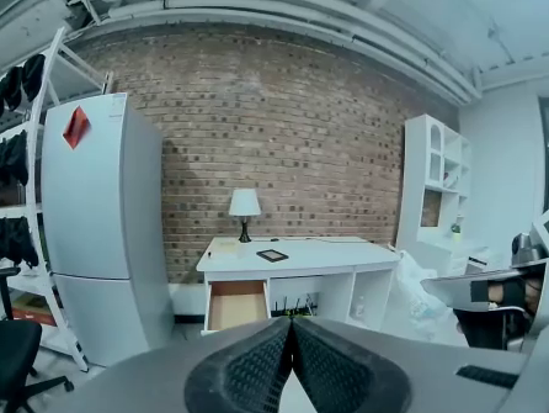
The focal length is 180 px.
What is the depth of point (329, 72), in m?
1.32
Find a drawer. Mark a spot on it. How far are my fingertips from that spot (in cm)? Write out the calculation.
Where the fingertips would meet: pixel (299, 315), depth ≈ 11.0 cm
Drawer: pixel (238, 302), depth ≈ 95.0 cm
Forward = object depth - fingertip depth = 95.0 - 11.0 = 84.0 cm
Right of the fingertips ≈ -27.0 cm
Down from the fingertips ≈ 34.2 cm
Total distance = √(forward² + right² + down²) = √(84.0² + (-27.0)² + 34.2²) = 94.6 cm
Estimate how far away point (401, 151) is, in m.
1.66
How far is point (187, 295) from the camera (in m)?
1.35
